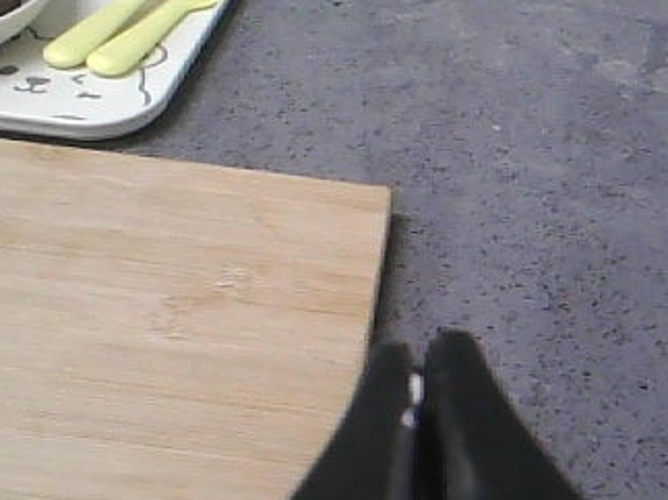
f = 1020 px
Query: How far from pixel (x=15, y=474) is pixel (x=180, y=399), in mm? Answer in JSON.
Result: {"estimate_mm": 51}
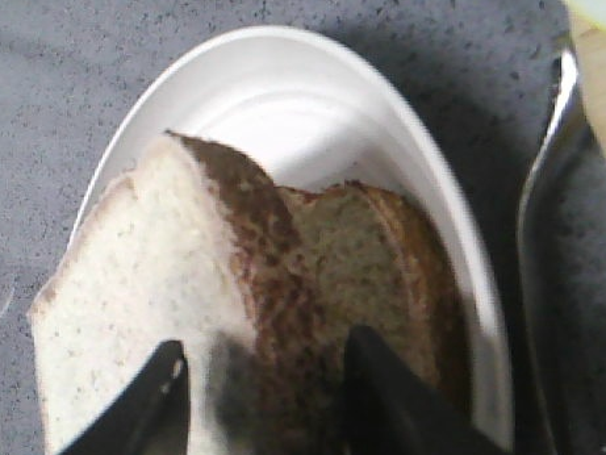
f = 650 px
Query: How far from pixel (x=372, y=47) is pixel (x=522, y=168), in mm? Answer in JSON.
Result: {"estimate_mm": 62}
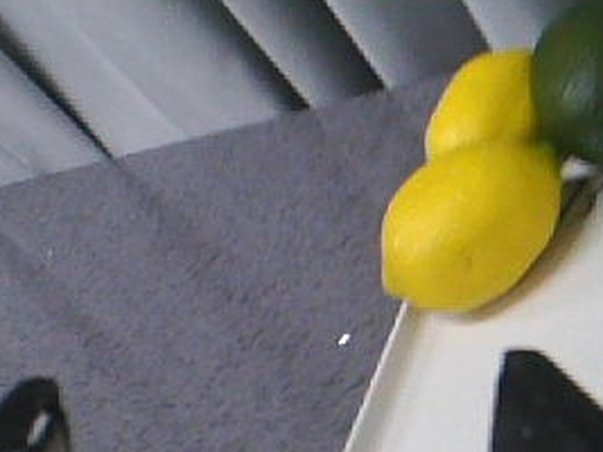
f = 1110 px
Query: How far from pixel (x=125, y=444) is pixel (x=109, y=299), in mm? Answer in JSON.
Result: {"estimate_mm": 137}
